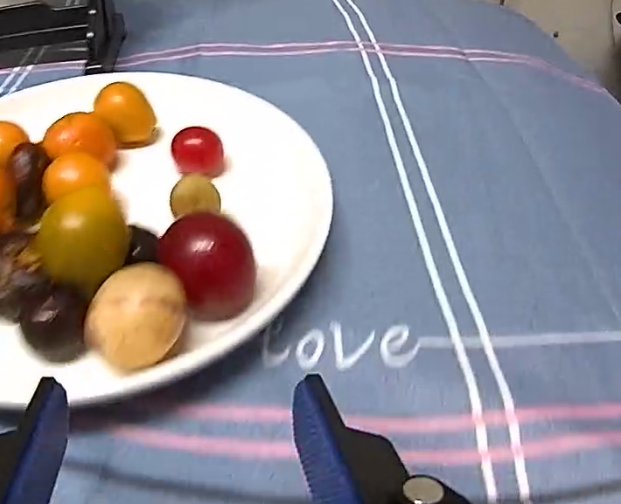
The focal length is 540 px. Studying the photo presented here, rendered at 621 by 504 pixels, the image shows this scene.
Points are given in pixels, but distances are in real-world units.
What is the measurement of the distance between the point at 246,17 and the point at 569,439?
441 millimetres

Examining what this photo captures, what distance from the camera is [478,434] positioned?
0.619ft

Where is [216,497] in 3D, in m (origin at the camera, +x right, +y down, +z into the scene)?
(-0.029, 0.085, 0.169)

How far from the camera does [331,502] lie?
0.09 metres

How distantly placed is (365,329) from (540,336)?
0.264 feet

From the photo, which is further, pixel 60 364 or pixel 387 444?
pixel 60 364

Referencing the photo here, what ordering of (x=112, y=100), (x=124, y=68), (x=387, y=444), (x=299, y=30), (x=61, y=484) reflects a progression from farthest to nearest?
(x=299, y=30) > (x=124, y=68) > (x=112, y=100) > (x=61, y=484) > (x=387, y=444)

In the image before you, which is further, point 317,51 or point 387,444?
point 317,51

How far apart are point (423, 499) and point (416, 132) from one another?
0.929ft

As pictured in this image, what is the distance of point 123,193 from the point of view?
28.3 cm

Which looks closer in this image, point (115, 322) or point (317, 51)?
point (115, 322)

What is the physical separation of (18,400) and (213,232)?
96mm

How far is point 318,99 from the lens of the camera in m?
0.36

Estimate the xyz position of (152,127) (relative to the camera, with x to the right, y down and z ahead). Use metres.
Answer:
(-0.094, -0.076, 0.311)

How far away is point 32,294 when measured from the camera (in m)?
0.20

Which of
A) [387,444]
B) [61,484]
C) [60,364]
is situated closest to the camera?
[387,444]

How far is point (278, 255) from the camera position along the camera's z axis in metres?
0.24

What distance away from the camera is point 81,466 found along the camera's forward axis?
0.17 meters

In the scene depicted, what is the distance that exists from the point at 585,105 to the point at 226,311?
35.1cm

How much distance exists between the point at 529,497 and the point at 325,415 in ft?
0.38

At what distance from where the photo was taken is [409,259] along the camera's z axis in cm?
25.5

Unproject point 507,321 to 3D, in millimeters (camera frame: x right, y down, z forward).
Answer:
(89, 30, 228)

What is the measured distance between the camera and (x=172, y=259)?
19.9 centimetres
